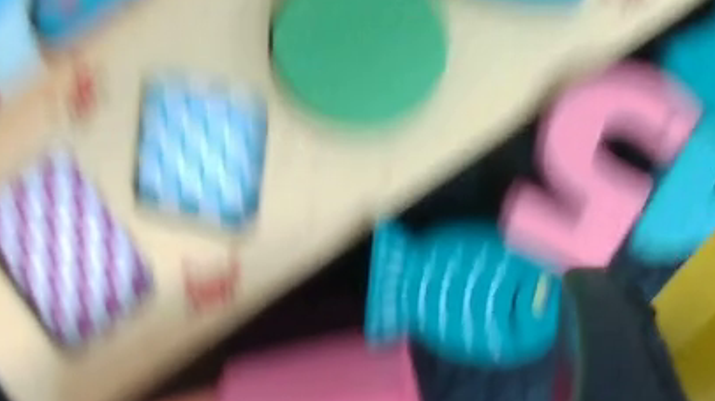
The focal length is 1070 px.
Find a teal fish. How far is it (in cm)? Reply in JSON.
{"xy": [451, 287], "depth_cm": 21.6}
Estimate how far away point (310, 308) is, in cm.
21.8
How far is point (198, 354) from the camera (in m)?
0.217
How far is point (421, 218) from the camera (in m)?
0.216
